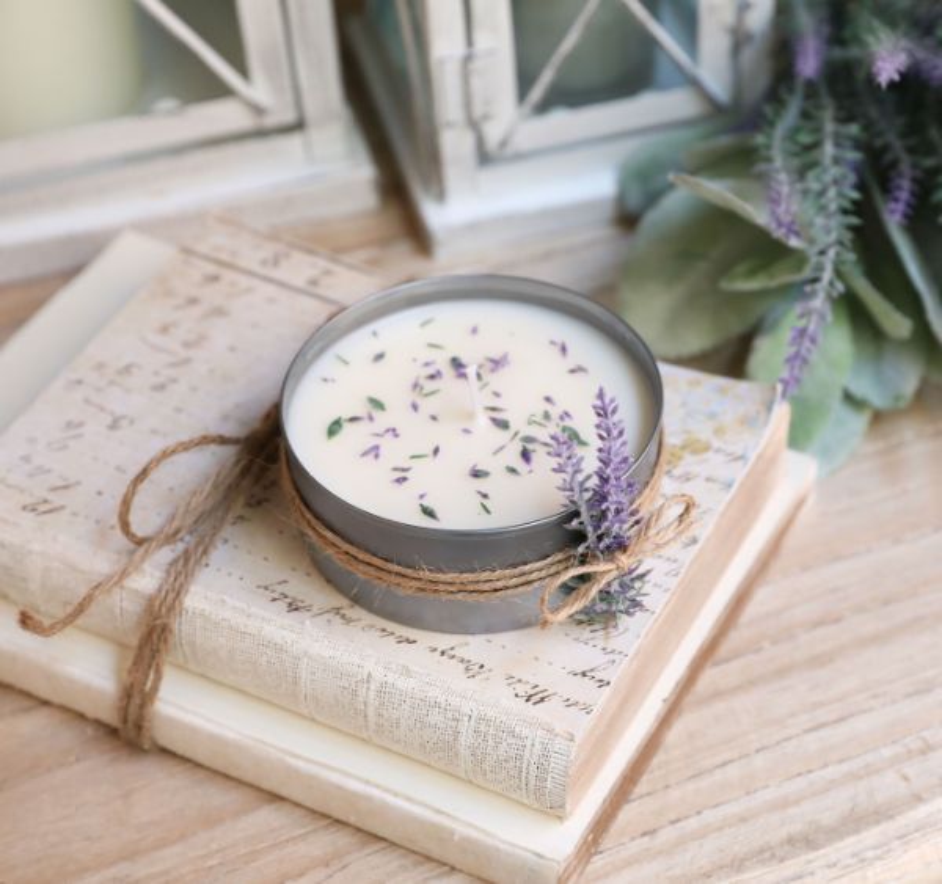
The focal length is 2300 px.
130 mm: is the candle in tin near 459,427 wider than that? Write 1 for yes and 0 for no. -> 0
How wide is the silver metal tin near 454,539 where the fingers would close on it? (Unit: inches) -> Approx. 3.1 in
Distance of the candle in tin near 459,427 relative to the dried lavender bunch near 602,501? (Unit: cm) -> Approx. 4.3 cm
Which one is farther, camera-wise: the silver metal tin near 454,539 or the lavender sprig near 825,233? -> The lavender sprig
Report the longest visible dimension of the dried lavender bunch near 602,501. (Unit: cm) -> Approx. 4.6 cm
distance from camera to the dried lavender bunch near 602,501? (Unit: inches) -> Approx. 18.6 in
